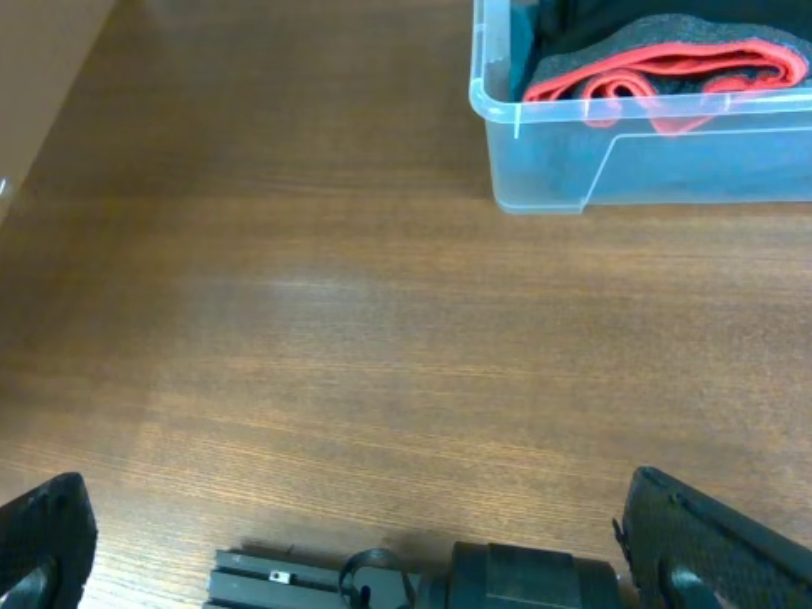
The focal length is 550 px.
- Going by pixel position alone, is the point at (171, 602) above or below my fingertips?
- In the picture, the point at (171, 602) is below the fingertips.
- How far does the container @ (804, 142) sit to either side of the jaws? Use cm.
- Best guess: 29.3 centimeters to the right.
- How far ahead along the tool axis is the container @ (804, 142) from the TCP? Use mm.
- The container @ (804, 142) is 302 millimeters ahead.
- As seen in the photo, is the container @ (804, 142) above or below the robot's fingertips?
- In the photo, the container @ (804, 142) is above the robot's fingertips.
